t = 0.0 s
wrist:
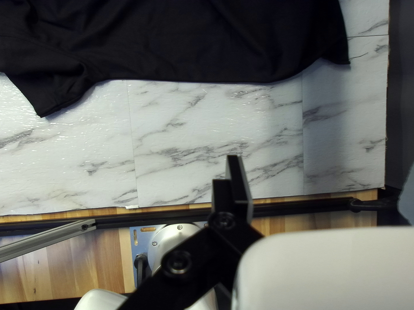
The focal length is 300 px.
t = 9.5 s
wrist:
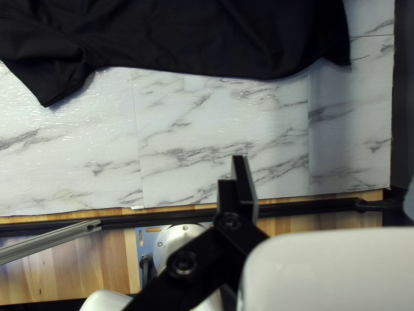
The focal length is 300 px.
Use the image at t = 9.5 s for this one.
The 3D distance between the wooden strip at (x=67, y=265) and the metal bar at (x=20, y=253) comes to 13.2 cm.
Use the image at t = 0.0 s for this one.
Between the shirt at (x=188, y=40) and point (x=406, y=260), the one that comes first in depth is point (x=406, y=260).
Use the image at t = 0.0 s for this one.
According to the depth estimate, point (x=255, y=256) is 7.2 cm from the camera.
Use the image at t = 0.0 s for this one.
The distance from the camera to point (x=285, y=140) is 55.7 cm.
